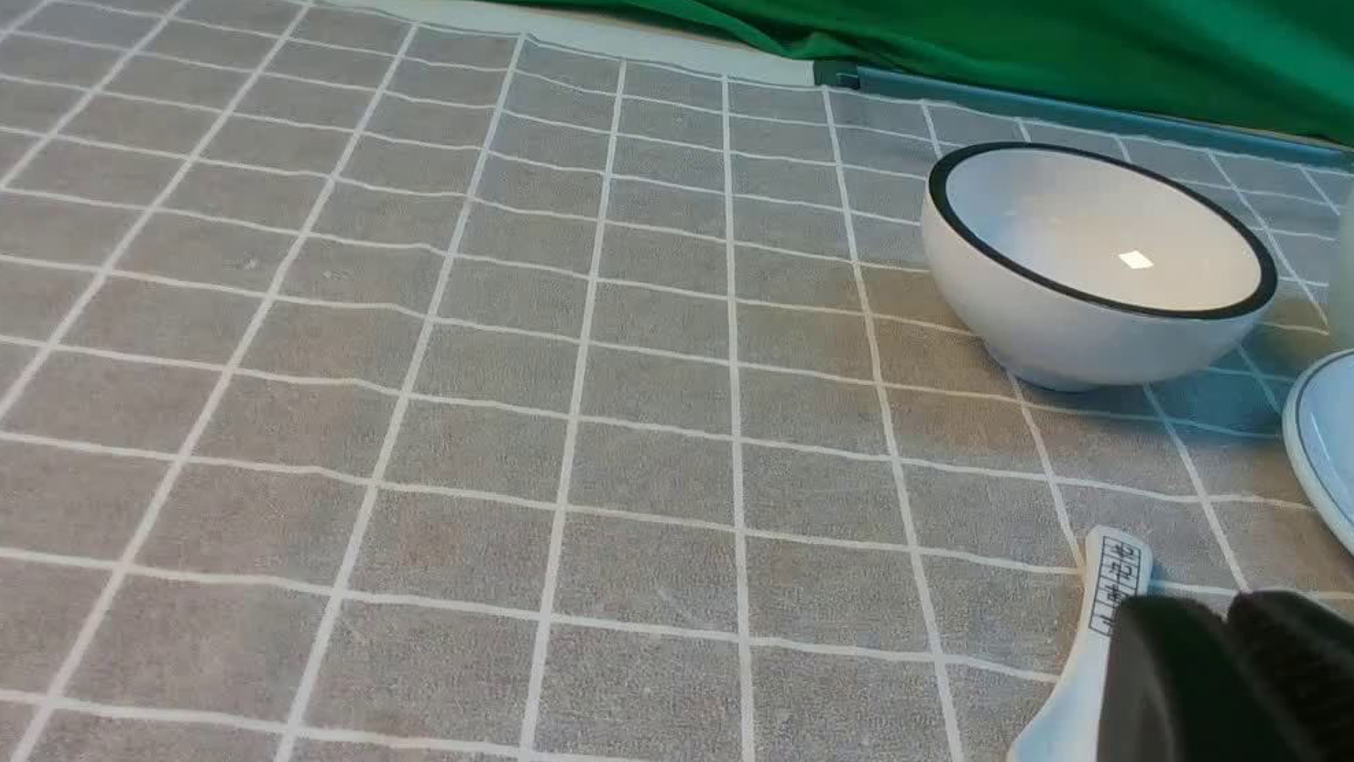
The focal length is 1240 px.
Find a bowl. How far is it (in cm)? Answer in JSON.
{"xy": [1113, 304], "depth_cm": 36.0}
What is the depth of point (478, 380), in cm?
36.6
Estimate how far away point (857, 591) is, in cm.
32.1
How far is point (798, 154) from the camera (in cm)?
53.0
